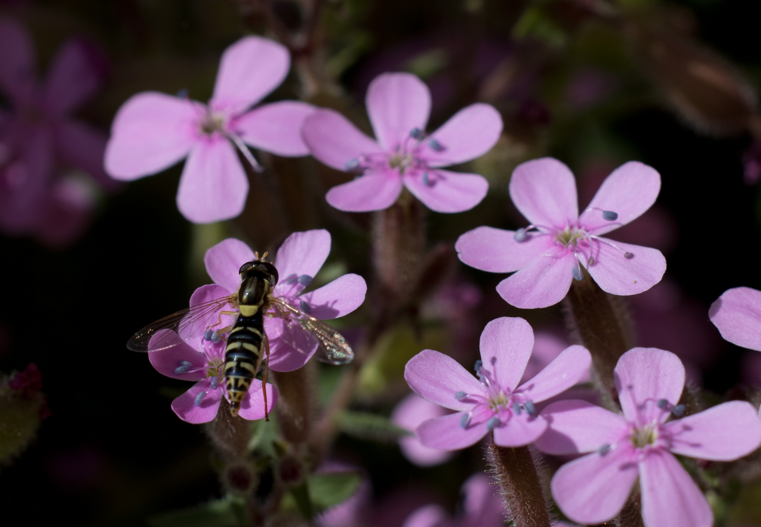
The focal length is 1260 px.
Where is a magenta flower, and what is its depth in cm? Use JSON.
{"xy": [568, 235], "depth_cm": 7.7}
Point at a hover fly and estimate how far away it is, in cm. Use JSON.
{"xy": [247, 329], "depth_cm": 7.0}
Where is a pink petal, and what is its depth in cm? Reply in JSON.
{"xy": [499, 249], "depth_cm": 7.7}
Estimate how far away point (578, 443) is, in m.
0.068
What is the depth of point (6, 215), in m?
0.099
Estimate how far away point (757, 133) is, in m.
0.098
